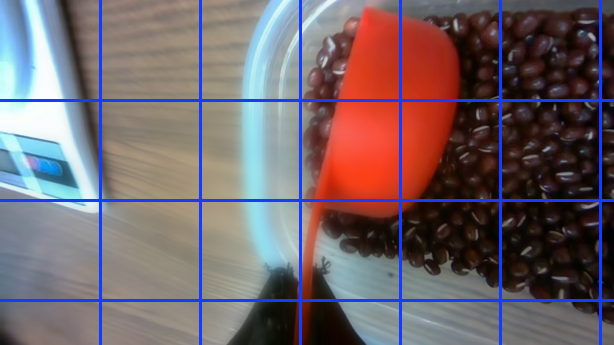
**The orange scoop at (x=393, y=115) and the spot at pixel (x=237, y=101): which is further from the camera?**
the spot at pixel (x=237, y=101)

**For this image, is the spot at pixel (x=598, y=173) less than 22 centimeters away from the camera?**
yep

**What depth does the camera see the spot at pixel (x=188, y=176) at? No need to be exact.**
21 centimeters

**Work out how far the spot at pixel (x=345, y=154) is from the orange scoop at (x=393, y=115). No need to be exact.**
2 centimeters

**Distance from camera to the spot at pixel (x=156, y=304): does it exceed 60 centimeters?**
nope

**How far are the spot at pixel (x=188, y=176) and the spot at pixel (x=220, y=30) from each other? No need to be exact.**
10 centimeters

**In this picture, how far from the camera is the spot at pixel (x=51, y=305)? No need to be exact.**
37 centimeters

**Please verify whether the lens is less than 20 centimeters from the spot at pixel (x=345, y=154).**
yep

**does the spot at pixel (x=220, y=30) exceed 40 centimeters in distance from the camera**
nope

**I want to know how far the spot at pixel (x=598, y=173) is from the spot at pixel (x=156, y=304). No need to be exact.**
31 centimeters

